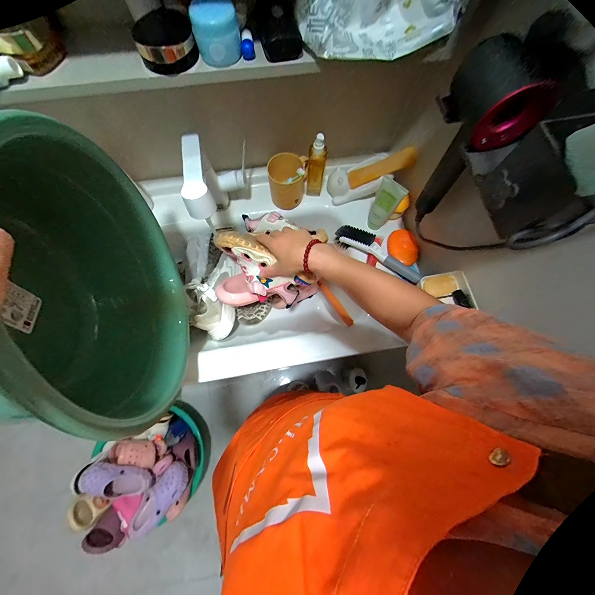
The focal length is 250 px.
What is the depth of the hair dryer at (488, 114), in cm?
38.1
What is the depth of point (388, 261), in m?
0.576
